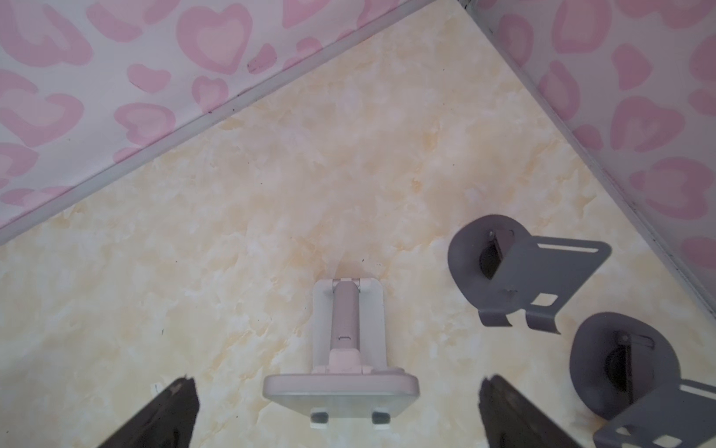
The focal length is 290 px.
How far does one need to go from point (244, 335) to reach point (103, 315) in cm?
15.1

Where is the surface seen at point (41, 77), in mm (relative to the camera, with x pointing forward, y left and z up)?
(229, 268, 116)

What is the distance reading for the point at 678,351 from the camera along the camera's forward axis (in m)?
0.268

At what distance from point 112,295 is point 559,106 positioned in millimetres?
537

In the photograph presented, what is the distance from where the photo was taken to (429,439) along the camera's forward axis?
25.4 centimetres

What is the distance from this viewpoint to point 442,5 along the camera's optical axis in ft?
1.163

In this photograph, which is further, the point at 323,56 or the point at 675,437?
the point at 323,56

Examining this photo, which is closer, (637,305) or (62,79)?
(62,79)

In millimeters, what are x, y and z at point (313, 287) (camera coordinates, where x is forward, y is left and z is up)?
(277, 43, -57)

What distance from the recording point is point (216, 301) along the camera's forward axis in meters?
0.281

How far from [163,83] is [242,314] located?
0.237m

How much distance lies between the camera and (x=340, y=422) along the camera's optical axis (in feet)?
0.840

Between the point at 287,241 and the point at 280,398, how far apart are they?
177 millimetres

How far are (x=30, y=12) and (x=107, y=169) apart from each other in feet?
0.517

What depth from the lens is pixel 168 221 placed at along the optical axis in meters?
0.300

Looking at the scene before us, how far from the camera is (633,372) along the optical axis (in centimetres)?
24.9

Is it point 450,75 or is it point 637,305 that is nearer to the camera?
point 637,305

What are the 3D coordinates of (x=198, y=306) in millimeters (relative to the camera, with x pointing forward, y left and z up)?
(280, 160, -77)

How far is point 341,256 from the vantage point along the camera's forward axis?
28.9 cm

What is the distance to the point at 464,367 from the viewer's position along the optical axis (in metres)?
0.266

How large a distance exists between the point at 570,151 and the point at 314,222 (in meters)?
0.263
